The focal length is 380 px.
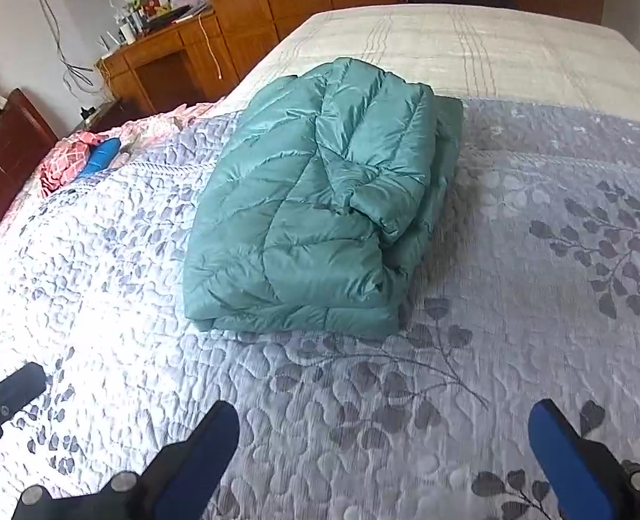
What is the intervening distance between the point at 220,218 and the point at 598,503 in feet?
0.926

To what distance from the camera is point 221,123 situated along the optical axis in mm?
564

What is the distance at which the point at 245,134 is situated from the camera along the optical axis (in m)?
0.346

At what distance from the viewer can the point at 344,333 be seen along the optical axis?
28.1 centimetres

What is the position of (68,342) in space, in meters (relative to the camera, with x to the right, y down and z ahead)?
(-0.331, 0.091, 0.393)

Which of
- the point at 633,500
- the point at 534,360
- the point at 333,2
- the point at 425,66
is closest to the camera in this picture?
the point at 633,500

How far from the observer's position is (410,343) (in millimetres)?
269

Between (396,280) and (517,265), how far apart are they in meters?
0.126

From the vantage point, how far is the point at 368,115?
28.9 centimetres

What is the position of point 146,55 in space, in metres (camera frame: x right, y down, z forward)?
(-1.278, -1.467, 2.148)

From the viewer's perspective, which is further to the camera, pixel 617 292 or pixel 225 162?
pixel 225 162

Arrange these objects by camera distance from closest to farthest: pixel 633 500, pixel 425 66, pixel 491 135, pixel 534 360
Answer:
1. pixel 633 500
2. pixel 534 360
3. pixel 491 135
4. pixel 425 66

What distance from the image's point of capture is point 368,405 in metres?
0.248

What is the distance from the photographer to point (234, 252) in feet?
0.834

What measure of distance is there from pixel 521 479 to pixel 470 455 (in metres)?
0.040

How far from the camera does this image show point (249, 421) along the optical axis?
0.867 feet

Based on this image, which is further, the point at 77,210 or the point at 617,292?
the point at 77,210

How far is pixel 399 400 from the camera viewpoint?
0.245m

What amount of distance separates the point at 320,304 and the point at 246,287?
0.168ft

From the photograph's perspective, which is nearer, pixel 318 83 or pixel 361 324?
pixel 361 324

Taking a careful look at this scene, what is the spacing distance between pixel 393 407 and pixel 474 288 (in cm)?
11.8

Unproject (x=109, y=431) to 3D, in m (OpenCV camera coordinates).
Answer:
(-0.215, 0.156, 0.295)

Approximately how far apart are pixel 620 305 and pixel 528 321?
9.1 cm
